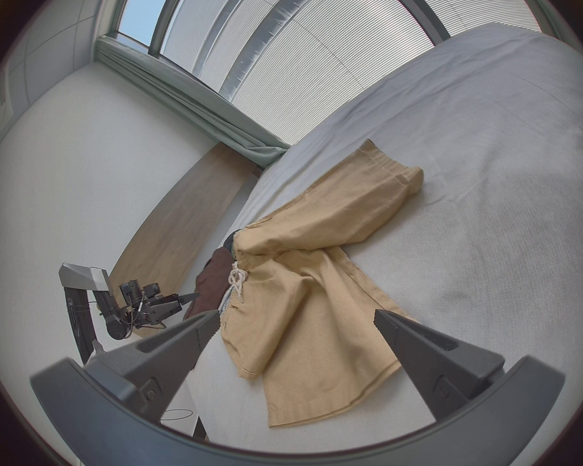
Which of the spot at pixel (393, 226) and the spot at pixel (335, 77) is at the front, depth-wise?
spot at pixel (393, 226)
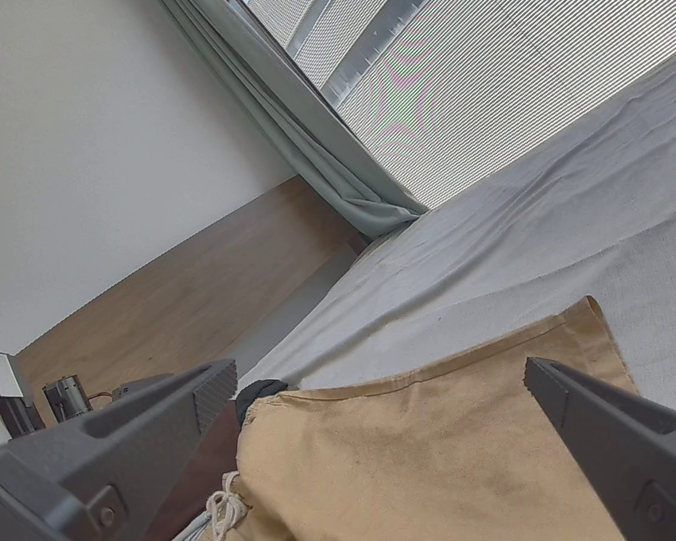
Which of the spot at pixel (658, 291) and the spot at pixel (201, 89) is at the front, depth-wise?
spot at pixel (658, 291)
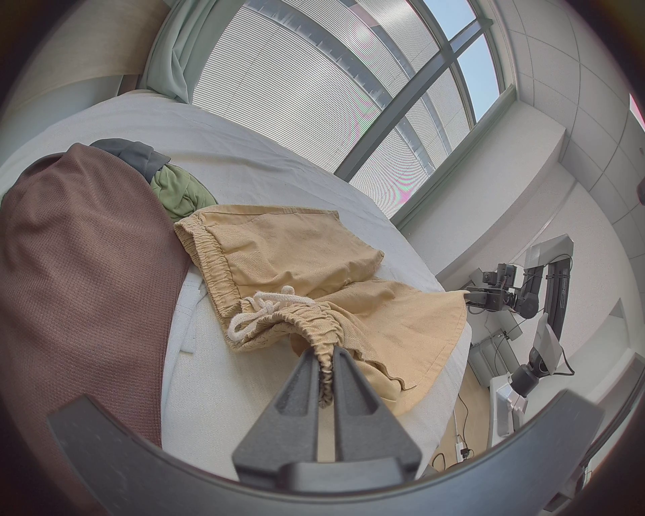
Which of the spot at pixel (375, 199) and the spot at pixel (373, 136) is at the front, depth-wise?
spot at pixel (373, 136)
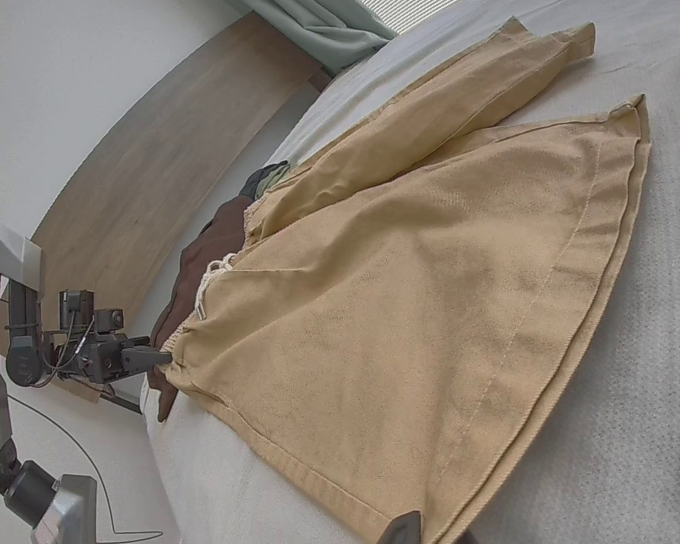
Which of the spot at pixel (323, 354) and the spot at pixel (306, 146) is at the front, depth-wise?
spot at pixel (323, 354)
